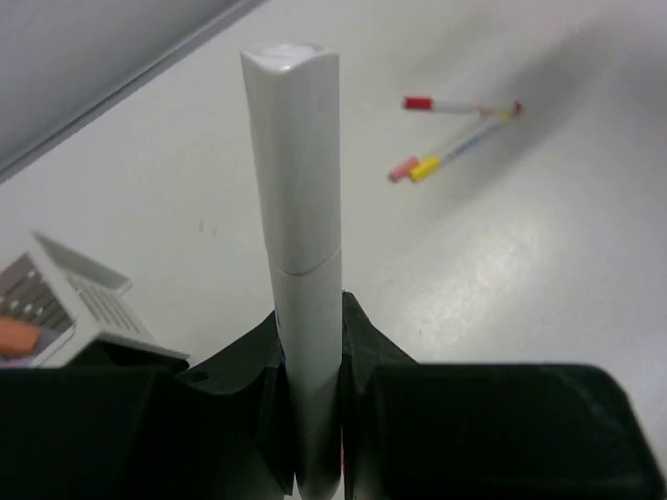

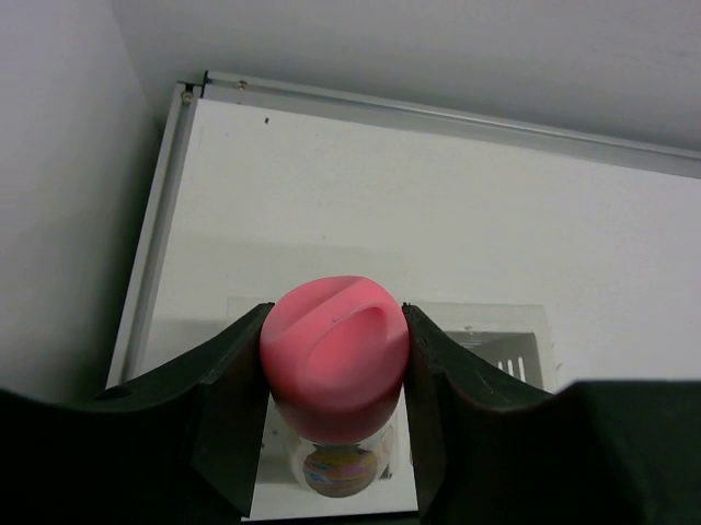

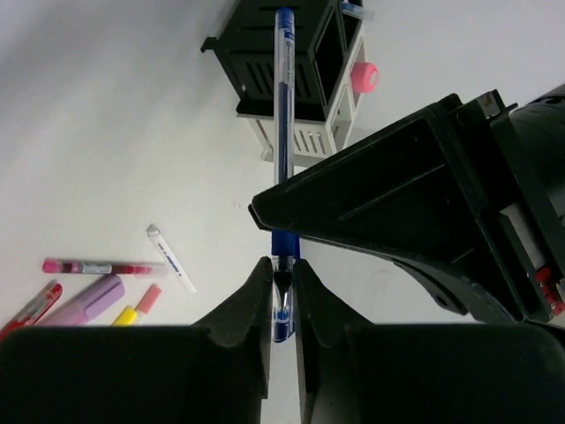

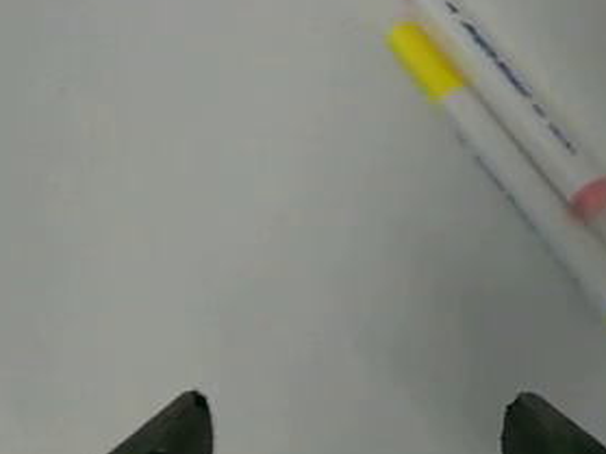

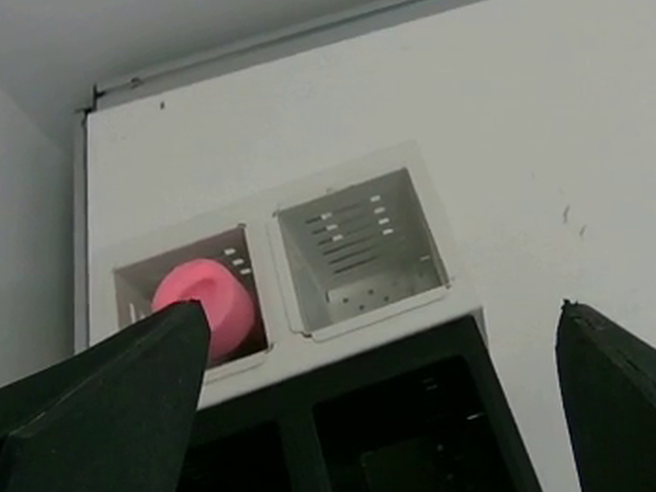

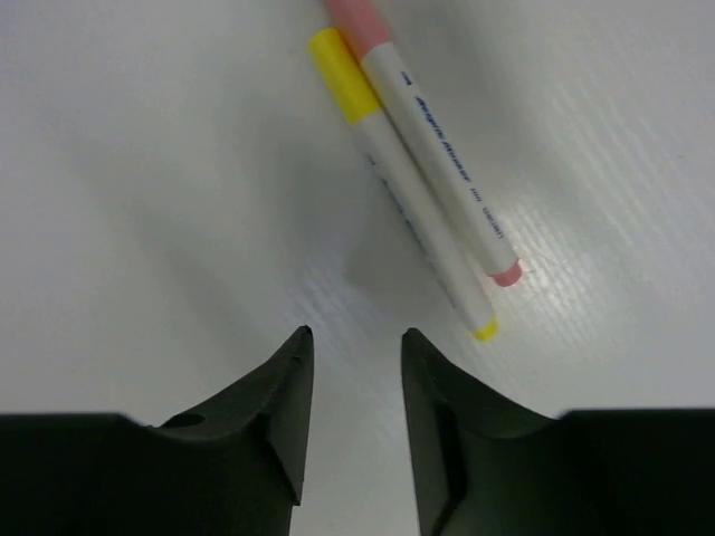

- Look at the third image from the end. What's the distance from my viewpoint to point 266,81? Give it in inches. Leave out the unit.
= 12.6
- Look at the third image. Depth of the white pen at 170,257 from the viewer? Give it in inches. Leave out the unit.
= 16.0
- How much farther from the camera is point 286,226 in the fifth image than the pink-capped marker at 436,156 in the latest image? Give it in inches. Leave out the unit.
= 10.0
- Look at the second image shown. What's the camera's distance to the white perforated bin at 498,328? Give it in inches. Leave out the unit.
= 9.9
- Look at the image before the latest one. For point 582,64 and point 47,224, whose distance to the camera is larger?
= point 47,224
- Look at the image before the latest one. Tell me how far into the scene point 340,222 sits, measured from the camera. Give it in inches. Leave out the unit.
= 16.5
